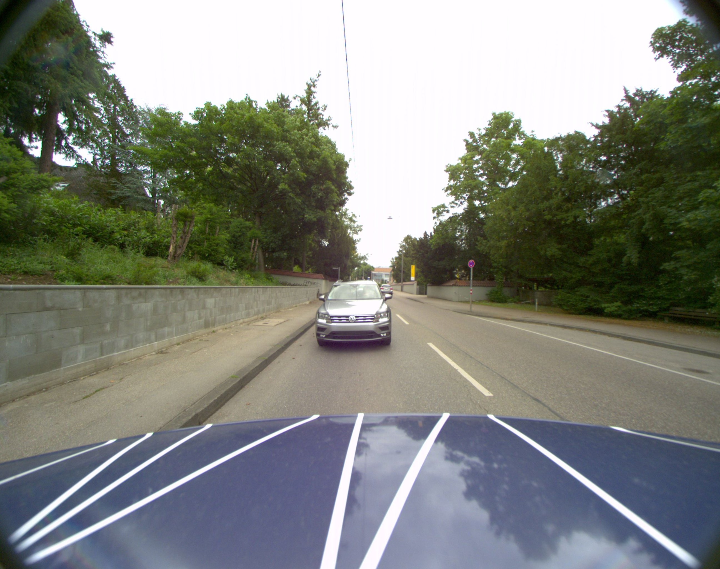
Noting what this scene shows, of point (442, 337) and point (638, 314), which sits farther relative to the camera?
point (638, 314)

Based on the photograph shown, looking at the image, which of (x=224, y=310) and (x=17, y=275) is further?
(x=224, y=310)

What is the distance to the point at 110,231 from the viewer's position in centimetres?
775

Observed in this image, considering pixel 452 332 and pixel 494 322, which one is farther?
pixel 494 322

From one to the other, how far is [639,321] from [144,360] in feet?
58.5

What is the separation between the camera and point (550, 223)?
14.9 m

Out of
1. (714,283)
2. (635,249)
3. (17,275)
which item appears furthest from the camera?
(635,249)

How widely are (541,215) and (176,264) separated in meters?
17.6

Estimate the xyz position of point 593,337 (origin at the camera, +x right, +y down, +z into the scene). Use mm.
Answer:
(7854, 1715, 8567)

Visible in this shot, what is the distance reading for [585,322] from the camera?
1147 centimetres

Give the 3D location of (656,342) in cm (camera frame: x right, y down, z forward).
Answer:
(883, 166, 757)

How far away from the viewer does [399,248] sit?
62.9m

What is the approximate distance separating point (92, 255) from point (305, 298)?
1204 cm

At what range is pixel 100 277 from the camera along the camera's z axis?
5374 millimetres

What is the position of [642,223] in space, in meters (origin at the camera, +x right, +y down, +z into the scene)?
(10.92, -2.49, 9.82)

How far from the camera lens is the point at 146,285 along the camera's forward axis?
19.9 feet

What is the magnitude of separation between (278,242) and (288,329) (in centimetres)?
1154

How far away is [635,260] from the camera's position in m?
11.5

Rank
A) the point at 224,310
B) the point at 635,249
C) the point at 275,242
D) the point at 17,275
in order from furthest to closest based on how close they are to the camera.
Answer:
1. the point at 275,242
2. the point at 635,249
3. the point at 224,310
4. the point at 17,275

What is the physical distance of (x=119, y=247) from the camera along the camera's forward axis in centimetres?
837

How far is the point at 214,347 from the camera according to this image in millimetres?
5904

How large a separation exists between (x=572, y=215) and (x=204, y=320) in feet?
51.5

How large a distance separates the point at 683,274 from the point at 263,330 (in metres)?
14.1
